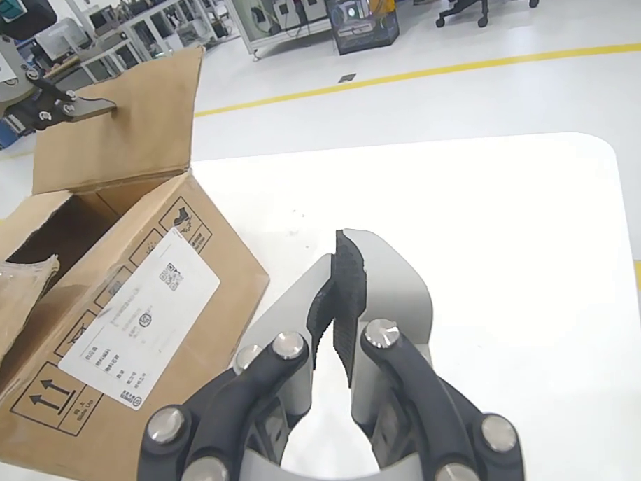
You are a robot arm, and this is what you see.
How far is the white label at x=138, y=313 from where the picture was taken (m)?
Estimated at 0.244 m.
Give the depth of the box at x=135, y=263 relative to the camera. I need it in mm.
I'd estimate 244 mm.
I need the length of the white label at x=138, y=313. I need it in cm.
12.4 cm end to end.
